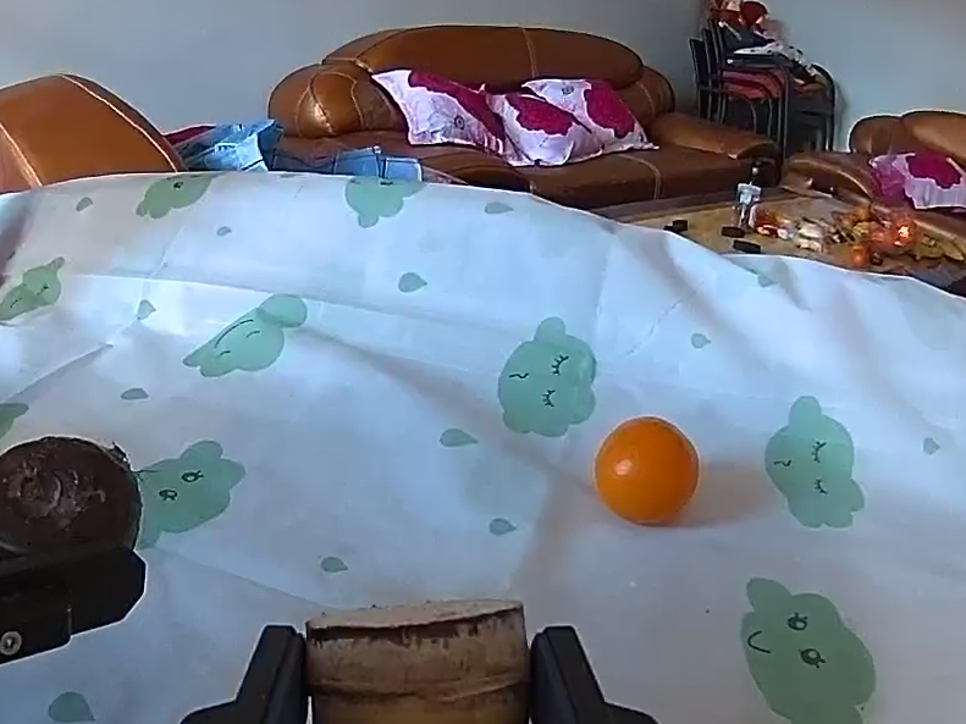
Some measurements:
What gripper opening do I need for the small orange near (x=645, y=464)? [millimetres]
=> 36
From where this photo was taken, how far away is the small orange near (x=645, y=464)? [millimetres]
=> 241
